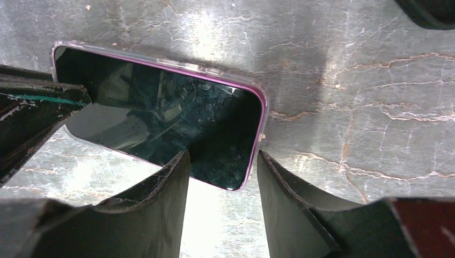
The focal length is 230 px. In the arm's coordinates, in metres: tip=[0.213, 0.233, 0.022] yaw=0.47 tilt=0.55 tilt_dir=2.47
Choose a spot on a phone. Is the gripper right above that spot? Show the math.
Phone: pixel (171, 107)
Going straight down, the gripper lands at: (225, 153)
Offset right in the image ≈ -0.036 m
Offset up in the image ≈ 0.029 m
Image right, in the arm's axes = (cos(yaw), sin(yaw)) = (cos(0.47), sin(0.47)) = (0.892, 0.453)
Image up, in the arm's axes = (-sin(yaw), cos(yaw)) = (-0.453, 0.892)
Move = offset right * image right + offset up * image up = -0.036 * (0.892, 0.453) + 0.029 * (-0.453, 0.892) = (-0.045, 0.010) m
Target = tip + move = (0.213, 0.233) + (-0.045, 0.010) = (0.168, 0.243) m
Distance to move = sqrt((-0.045)^2 + 0.010^2) = 0.046 m
Lined up (within 0.02 m)? 0.046 >= 0.02, so no
